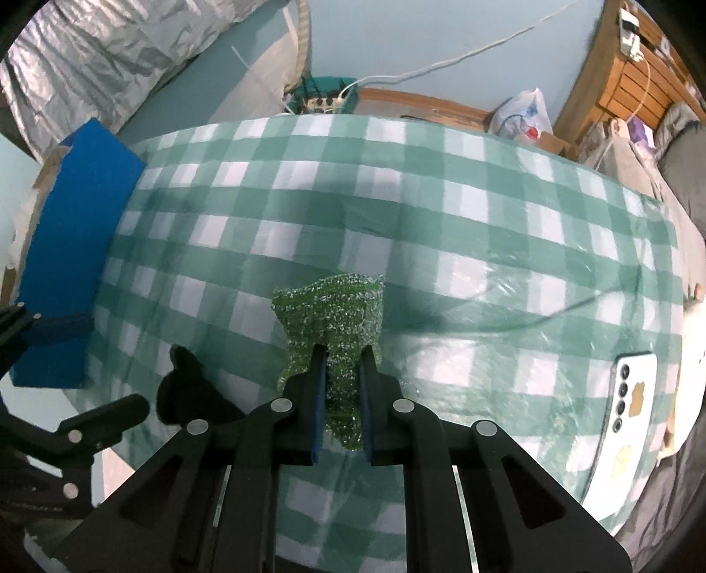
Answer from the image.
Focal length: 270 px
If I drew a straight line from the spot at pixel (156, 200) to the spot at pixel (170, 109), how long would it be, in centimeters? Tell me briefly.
About 53.9 cm apart.
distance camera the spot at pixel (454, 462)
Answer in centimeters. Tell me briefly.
The depth is 6.1 cm.
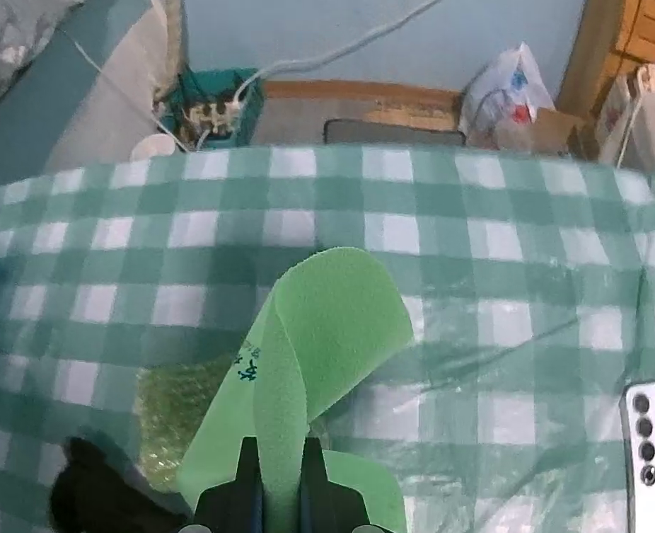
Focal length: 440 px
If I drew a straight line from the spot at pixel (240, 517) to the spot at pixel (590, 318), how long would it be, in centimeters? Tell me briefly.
About 25.1 cm apart.
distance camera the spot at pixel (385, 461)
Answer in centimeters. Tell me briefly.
The depth is 21.5 cm.
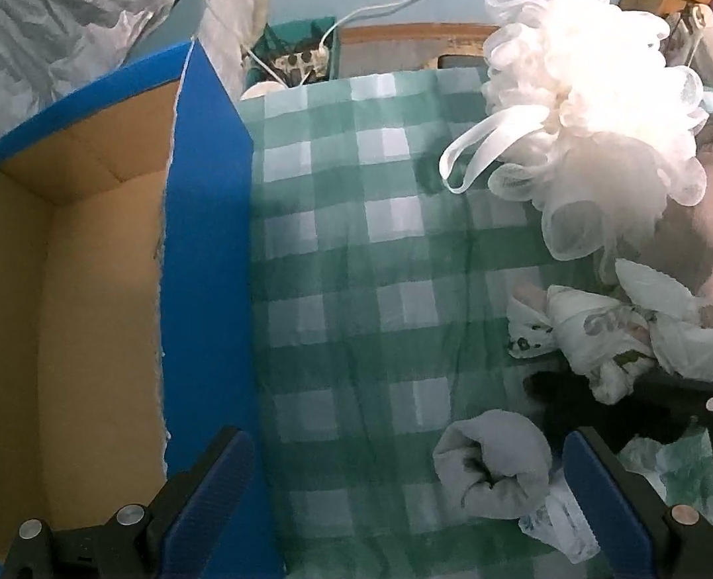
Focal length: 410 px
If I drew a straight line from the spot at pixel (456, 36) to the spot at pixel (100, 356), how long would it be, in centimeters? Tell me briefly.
About 139.7 cm apart.
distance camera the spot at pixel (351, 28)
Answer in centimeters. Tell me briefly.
The depth is 115.0 cm.
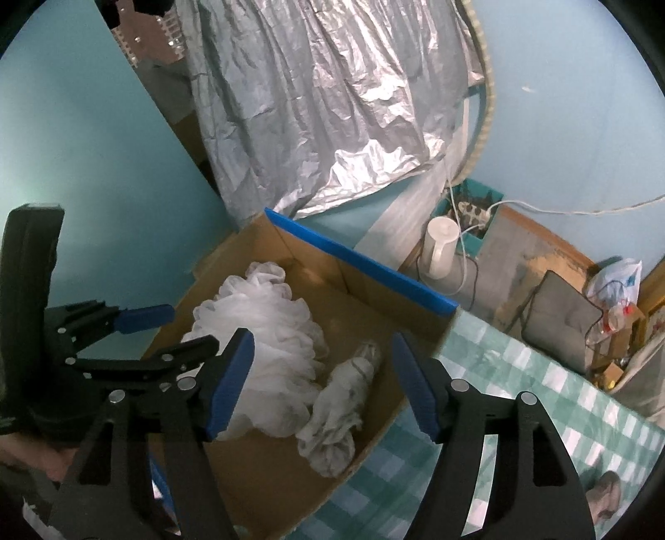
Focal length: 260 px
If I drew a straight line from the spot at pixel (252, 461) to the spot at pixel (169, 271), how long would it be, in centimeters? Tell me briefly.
About 28.5 cm apart.
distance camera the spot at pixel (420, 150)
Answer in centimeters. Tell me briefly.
The depth is 38.8 cm.
